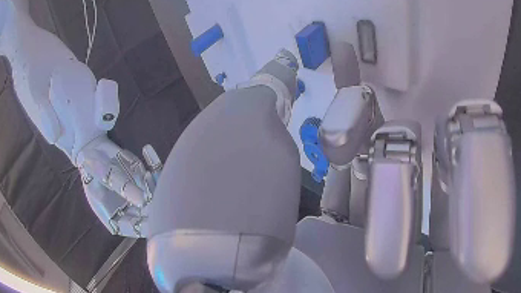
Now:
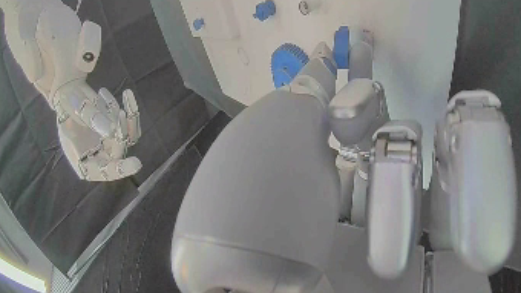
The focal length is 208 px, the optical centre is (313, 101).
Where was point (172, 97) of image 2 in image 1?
[185, 114]
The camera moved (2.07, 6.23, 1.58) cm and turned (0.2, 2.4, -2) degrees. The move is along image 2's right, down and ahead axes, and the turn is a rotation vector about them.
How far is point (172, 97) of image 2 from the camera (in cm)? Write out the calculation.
Same point in image 1: (185, 114)
Lens distortion: too large to triangulate
Depth ≈ 114.1 cm
